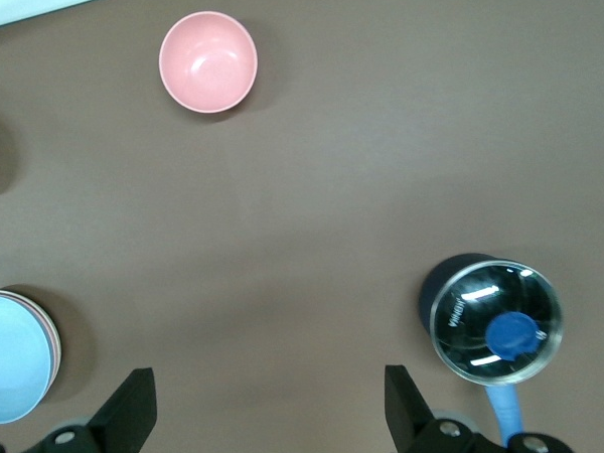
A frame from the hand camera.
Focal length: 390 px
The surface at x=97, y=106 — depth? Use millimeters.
603 mm
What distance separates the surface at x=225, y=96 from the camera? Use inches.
22.8 in
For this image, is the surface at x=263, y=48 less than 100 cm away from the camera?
yes
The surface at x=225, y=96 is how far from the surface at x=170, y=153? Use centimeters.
12.5 cm
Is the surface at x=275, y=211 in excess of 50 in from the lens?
no
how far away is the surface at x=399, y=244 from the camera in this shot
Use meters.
0.603 m
